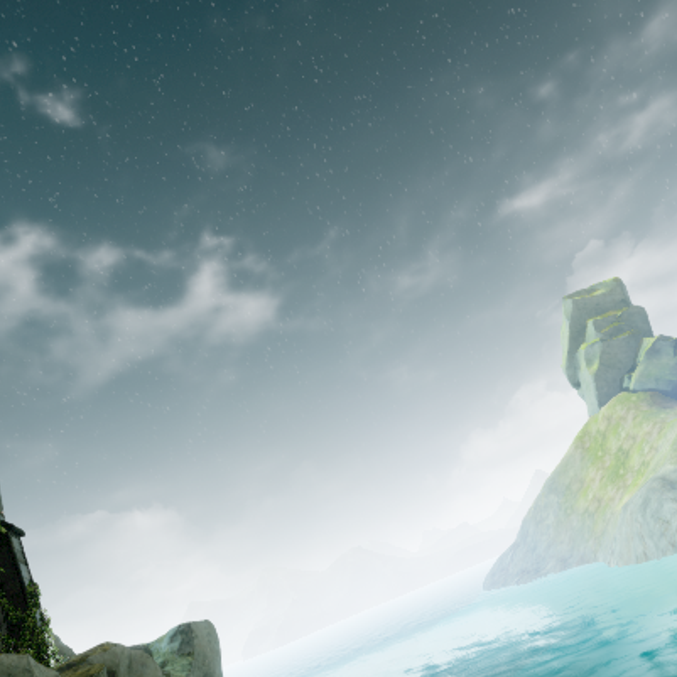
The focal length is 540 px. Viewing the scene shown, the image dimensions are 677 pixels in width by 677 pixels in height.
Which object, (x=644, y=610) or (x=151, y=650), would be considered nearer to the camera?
(x=151, y=650)

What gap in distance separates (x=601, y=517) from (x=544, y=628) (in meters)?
10.5

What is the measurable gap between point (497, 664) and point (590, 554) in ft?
38.3

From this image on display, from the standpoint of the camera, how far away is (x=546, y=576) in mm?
48121

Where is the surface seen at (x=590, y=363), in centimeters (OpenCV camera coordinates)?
(2649, 333, 6136)

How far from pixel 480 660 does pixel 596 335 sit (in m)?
36.2

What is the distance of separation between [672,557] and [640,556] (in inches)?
86.9

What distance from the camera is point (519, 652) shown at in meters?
41.8

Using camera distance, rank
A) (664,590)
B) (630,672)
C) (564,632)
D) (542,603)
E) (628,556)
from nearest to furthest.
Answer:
(630,672) → (664,590) → (628,556) → (564,632) → (542,603)

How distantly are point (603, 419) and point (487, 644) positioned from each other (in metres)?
24.7

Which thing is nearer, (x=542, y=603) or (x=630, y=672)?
(x=630, y=672)

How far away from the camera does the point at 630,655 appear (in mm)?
28322

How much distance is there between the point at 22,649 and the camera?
11.5 m

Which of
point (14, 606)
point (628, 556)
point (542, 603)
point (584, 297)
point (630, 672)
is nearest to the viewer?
point (14, 606)

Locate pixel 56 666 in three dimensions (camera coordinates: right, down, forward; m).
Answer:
(-6.91, 8.05, 11.75)

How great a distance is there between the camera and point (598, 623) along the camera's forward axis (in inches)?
1407

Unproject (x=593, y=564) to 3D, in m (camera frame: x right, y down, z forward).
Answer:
(19.91, 18.30, 43.58)

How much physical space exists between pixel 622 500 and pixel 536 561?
43.7 ft

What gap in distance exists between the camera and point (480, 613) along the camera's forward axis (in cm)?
5346

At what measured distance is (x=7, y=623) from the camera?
12.0 m

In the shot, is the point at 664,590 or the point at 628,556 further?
the point at 628,556

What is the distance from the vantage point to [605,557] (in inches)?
1609

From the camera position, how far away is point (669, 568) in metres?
30.4
